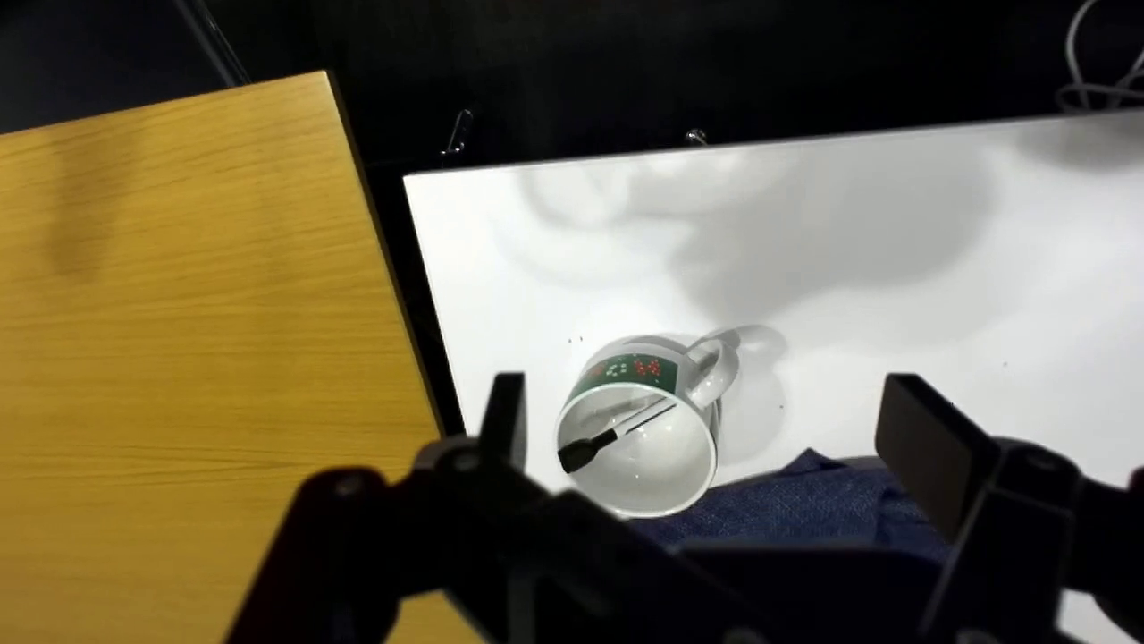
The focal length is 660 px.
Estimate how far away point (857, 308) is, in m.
0.480
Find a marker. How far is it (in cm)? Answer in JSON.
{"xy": [583, 453], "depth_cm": 48.1}
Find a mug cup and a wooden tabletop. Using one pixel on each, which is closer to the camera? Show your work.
Mug cup: pixel (659, 460), depth ≈ 52.9 cm
Wooden tabletop: pixel (205, 295), depth ≈ 60.7 cm
Compare the depths: 52.9 < 60.7
Answer: mug cup
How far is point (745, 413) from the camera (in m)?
0.540
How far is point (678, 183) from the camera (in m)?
0.470
